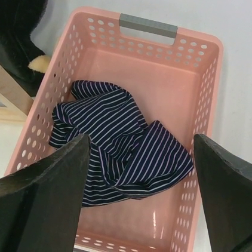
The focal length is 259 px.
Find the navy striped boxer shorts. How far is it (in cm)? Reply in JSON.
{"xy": [122, 157], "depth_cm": 31.8}
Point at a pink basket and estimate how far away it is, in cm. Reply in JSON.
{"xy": [208, 79], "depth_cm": 35.8}
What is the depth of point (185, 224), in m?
0.29
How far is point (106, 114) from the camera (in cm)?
31.9
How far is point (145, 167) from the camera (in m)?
0.31
